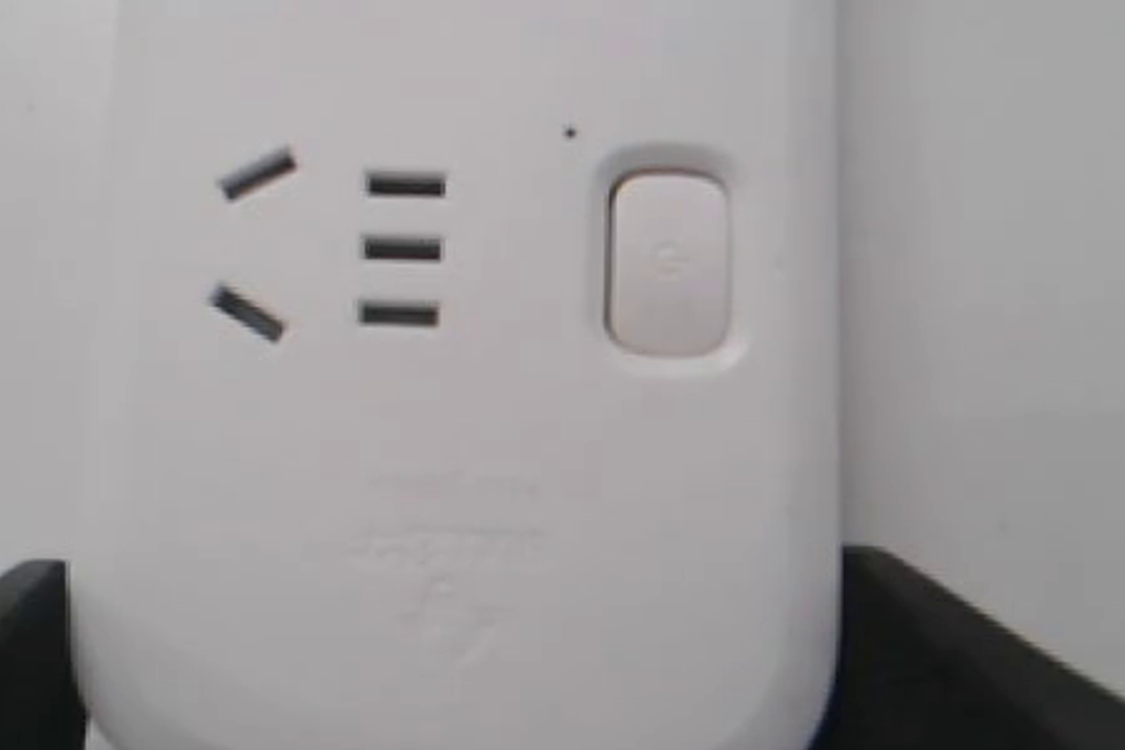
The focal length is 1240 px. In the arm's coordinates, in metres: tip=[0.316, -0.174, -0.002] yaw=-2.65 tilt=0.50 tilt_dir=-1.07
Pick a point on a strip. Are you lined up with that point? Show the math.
Strip: pixel (441, 449)
Going straight down, the gripper lands at: (453, 694)
Gap right in the picture ~ 0.000 m
Gap up in the picture ~ 0.023 m
Picture right, in the arm's axes = (cos(yaw), sin(yaw)) = (cos(-2.65), sin(-2.65)) = (-0.882, -0.472)
Picture up, in the arm's axes = (-sin(yaw), cos(yaw)) = (0.472, -0.882)
Move = gap right * picture right + gap up * picture up = 0.000 * (-0.882, -0.472) + 0.023 * (0.472, -0.882) = (0.011, -0.020) m
Target = tip + move = (0.316, -0.174) + (0.011, -0.020) = (0.327, -0.194) m
Distance to move = sqrt(0.011**2 + (-0.020)**2) = 0.023 m
Lined up (within 0.02 m)? 0.023 >= 0.02, so no
